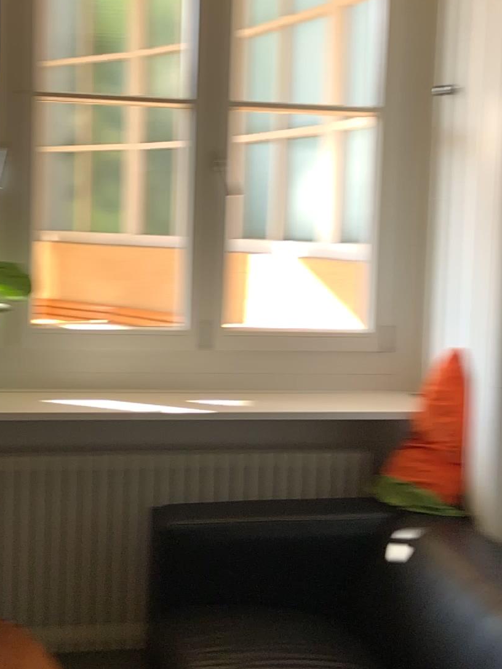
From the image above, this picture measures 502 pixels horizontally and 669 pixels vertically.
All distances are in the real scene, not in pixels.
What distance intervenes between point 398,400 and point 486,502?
1.66 ft

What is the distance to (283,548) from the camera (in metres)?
2.68

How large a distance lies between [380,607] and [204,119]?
154 cm

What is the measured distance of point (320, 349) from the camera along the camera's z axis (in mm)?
3308

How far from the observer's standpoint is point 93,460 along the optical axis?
119 inches

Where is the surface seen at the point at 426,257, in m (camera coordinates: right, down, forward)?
(0.57, -0.25, 3.22)

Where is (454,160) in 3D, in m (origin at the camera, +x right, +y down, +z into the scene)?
(0.62, -0.53, 3.01)

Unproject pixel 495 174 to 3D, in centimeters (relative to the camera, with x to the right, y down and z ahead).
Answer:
(67, -44, 270)

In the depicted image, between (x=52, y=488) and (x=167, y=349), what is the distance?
1.86 ft

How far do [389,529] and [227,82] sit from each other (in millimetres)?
1440

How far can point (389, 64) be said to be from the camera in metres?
3.24

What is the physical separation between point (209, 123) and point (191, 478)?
1110mm

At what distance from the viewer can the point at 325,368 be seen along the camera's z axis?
3.28m

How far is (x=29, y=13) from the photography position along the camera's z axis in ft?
9.78

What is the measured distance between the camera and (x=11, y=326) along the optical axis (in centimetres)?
301

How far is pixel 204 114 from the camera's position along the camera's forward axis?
120 inches

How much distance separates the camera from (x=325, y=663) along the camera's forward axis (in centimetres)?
233
